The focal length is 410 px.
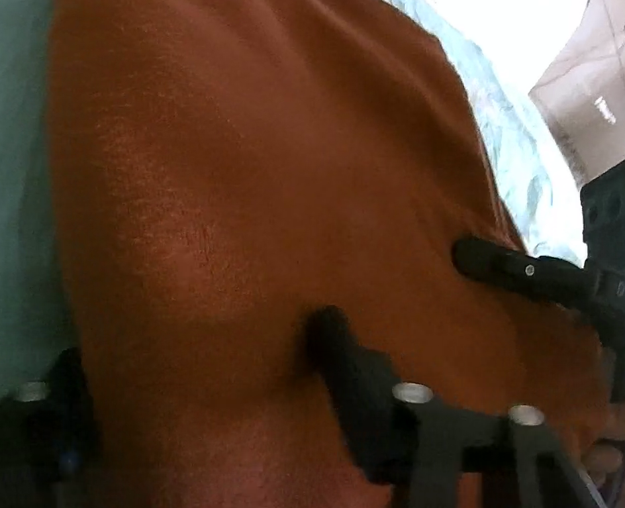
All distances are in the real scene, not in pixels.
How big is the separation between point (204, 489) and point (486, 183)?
190mm

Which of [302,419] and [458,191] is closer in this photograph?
[302,419]

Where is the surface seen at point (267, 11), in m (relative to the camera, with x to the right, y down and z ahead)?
(-0.014, -0.097, 0.144)

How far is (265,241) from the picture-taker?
0.112 m

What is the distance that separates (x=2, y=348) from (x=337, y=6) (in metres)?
0.204

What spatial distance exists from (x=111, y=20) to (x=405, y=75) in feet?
0.463

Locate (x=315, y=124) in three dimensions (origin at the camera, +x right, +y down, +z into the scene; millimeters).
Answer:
(2, -47, 144)

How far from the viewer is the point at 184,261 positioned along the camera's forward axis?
0.294 feet

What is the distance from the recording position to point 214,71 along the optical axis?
0.360 ft

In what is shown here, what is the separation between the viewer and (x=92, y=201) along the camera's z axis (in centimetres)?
8.1

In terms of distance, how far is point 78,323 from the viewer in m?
0.081

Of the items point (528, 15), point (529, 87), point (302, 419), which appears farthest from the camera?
point (529, 87)

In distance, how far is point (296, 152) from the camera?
13.2 cm

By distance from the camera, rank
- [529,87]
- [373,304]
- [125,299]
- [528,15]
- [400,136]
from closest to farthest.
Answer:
[125,299] < [373,304] < [400,136] < [528,15] < [529,87]

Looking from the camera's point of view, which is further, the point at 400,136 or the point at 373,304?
the point at 400,136

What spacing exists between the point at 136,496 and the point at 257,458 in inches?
1.21

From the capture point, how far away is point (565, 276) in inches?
6.69

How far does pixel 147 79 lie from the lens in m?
0.092

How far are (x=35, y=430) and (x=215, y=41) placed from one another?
0.391 ft

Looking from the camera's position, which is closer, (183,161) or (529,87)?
(183,161)

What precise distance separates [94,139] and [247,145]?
1.76 inches

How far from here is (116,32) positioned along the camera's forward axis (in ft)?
0.296

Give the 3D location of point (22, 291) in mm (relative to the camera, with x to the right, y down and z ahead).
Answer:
(-77, 13, 91)
